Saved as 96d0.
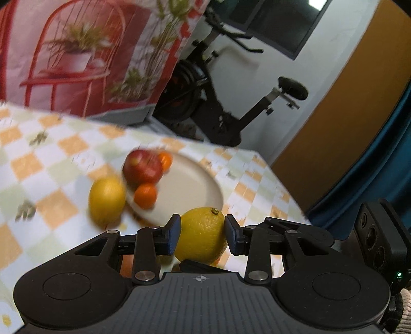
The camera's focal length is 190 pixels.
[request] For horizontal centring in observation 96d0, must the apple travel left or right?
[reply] right
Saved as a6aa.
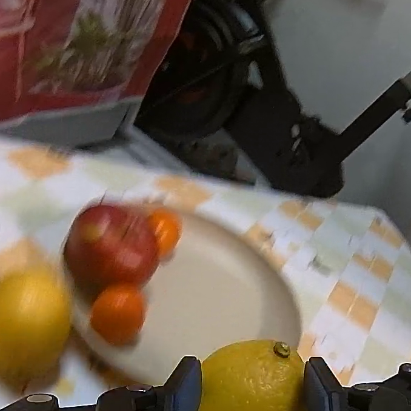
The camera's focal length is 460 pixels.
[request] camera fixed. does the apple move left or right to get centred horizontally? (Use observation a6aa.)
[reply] right
